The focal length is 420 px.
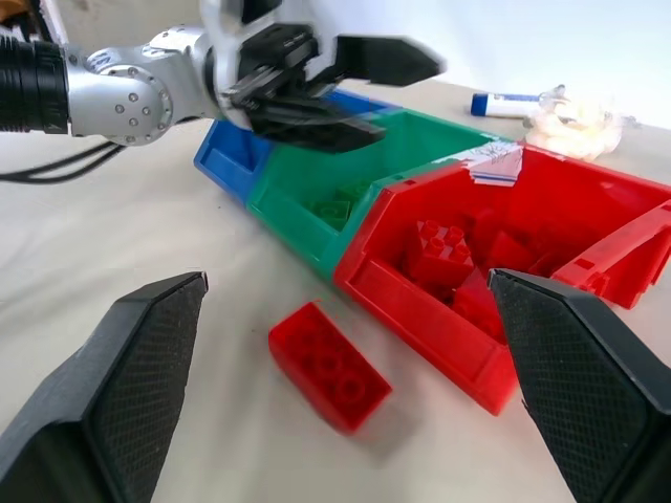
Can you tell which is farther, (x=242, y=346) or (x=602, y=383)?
(x=242, y=346)

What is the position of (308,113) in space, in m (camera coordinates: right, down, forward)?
(-0.011, -0.069, 0.213)

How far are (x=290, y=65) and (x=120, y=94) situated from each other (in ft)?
0.378

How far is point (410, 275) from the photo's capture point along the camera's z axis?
0.790 feet

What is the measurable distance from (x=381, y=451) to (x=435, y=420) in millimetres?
32

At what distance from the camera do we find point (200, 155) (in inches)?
16.01

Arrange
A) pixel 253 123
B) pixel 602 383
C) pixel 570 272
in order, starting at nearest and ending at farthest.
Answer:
pixel 602 383 < pixel 570 272 < pixel 253 123

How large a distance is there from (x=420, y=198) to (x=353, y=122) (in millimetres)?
75

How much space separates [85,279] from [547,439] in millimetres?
324

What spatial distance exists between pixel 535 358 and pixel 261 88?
0.196 metres

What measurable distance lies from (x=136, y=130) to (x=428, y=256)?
0.210m

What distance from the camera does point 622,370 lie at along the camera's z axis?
6.0cm

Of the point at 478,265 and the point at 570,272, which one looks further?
the point at 478,265

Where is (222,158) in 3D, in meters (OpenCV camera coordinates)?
(-0.099, -0.084, 0.385)

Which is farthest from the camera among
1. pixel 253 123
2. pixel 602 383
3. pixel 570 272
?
pixel 253 123

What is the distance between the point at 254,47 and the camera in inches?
9.08

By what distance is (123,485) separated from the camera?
6.1 centimetres

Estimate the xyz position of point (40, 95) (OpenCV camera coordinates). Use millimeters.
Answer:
(-174, -92, 248)

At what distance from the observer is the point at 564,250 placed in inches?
10.24

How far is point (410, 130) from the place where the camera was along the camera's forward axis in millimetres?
383

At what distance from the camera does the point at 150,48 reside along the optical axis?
0.274 m

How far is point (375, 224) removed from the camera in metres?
0.243

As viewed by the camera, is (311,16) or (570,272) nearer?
(570,272)
